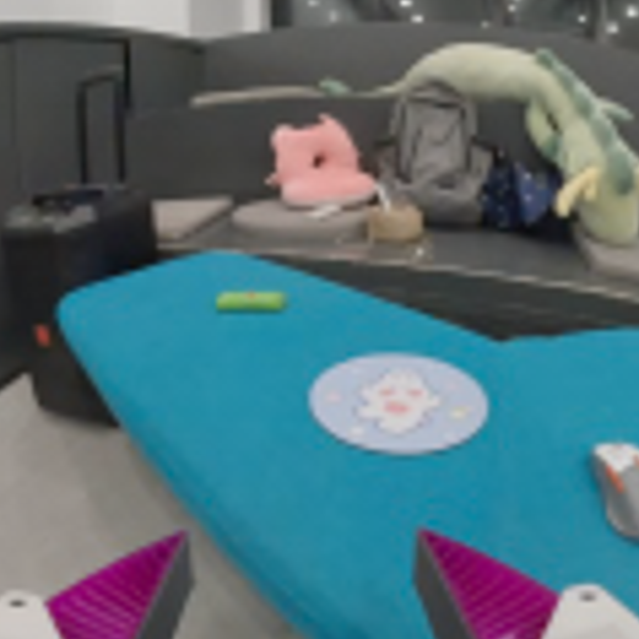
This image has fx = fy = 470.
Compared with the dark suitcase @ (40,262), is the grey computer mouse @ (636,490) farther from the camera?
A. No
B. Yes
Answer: A. No
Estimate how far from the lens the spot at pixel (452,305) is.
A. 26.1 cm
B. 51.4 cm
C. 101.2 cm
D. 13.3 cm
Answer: C. 101.2 cm
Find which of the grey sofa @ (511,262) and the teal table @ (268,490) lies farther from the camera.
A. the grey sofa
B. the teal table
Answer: A. the grey sofa
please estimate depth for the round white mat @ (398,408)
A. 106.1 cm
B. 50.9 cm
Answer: B. 50.9 cm
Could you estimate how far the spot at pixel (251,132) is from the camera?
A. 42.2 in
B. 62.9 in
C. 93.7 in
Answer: B. 62.9 in
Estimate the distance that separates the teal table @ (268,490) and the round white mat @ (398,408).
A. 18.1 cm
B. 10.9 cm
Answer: A. 18.1 cm
